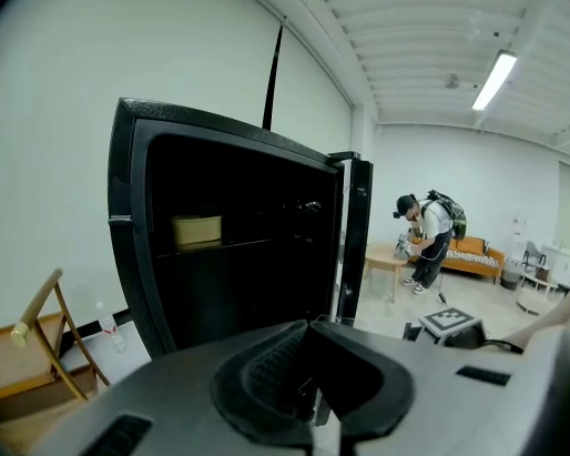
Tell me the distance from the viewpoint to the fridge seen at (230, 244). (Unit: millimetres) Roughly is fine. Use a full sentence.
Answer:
In camera coordinates, the fridge seen at (230, 244) has a depth of 315 mm.
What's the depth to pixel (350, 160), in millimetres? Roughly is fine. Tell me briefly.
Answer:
Pixel (350, 160) appears at a camera distance of 325 mm.
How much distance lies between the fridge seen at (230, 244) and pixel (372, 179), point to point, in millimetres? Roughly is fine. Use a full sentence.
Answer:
The 3D distance between the fridge seen at (230, 244) and pixel (372, 179) comes to 317 mm.
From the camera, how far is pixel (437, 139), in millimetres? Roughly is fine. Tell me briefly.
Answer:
The range from the camera to pixel (437, 139) is 2308 mm.
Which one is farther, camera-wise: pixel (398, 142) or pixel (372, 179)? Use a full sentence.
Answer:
Between pixel (398, 142) and pixel (372, 179), the one lying at greater depth is pixel (398, 142).
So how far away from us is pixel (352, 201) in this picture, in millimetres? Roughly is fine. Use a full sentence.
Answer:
Seen from the camera, pixel (352, 201) lies at a depth of 331 mm.
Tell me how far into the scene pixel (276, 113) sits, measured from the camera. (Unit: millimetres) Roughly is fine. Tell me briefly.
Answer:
The camera is separated from pixel (276, 113) by 1170 mm.
